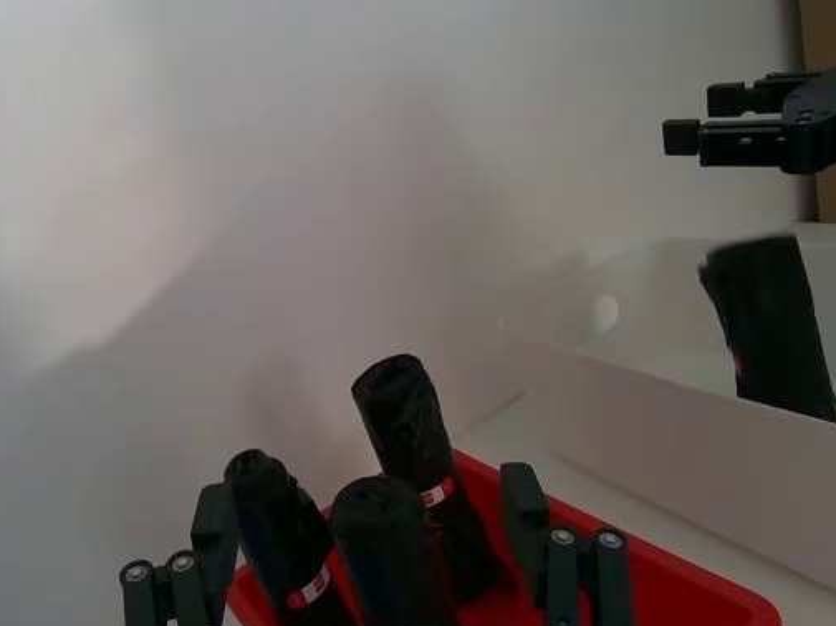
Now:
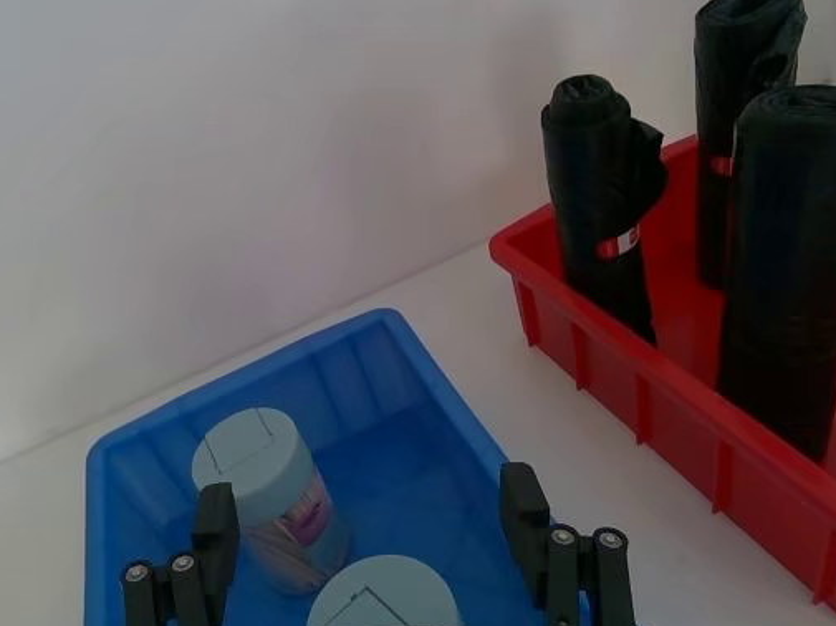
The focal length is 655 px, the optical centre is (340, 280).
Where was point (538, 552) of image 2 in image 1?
on the gripper
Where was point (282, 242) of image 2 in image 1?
[43, 596]
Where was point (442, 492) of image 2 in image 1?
out of view
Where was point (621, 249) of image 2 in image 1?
[309, 598]
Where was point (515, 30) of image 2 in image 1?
[257, 374]
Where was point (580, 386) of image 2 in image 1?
out of view
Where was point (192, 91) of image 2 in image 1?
out of view
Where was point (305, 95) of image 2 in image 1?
[59, 454]
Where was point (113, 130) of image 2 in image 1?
out of view
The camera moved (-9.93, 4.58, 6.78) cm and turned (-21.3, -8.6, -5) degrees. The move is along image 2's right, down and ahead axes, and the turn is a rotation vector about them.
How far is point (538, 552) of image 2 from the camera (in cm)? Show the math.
Same point in image 1: it moves with the camera, so can't triangulate
Depth ≈ 14.8 cm
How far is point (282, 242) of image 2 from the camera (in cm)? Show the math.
Same point in image 1: (43, 596)
Lens distortion: small
With the camera's turn undone = (43, 596) rotated by (21.3, 8.6, 5) degrees = (163, 304)
Disparity in x = 163 − 282 = -119 px
Pixels from centre = 163 − 340 = -177 px
Depth = (focal length × move right − pixels from centre × move ahead) ÷ disparity = (655 × (-9.93) − (-177) × 6.78) ÷ (-119) = (-6504.15 − (-1200.06)) ÷ (-119) = -5304.09 ÷ (-119) = 44.6 cm
